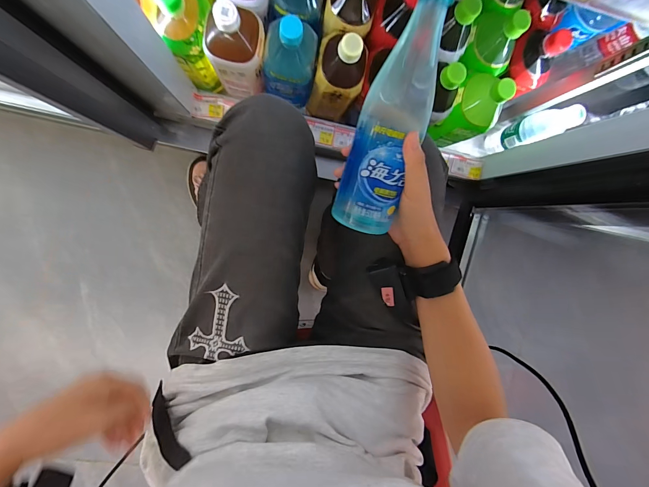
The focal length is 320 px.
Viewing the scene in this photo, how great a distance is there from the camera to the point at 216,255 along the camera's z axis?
13.97 inches

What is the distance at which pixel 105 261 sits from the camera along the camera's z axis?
2.475 ft

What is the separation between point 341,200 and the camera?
1.089 ft

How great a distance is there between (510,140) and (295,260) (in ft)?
1.777

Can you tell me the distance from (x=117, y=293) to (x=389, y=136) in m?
0.757

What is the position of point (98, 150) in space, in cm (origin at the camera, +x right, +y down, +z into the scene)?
(-51.7, -21.1, 73.6)

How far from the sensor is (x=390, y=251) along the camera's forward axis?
1.274 ft

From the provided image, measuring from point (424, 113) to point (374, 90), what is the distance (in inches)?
2.03

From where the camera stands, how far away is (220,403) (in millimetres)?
344

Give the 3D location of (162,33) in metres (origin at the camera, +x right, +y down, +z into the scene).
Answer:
(-0.222, -0.288, 0.440)

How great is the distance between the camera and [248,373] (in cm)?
36.0

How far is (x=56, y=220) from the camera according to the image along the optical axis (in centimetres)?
75.4

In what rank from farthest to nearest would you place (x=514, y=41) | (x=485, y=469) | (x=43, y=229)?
(x=43, y=229), (x=514, y=41), (x=485, y=469)

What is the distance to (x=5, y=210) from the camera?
2.416ft

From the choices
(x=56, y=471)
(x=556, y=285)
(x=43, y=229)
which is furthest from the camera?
(x=556, y=285)

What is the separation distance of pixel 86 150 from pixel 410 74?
2.542 feet

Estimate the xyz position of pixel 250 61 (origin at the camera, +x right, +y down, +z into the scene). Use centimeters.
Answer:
(-10.6, -26.2, 46.2)

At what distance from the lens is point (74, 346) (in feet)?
2.539

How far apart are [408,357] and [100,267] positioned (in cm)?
73.0

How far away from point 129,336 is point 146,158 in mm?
425

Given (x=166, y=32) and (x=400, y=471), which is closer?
(x=400, y=471)

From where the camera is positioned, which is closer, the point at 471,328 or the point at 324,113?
the point at 471,328

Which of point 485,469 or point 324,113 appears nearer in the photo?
point 485,469
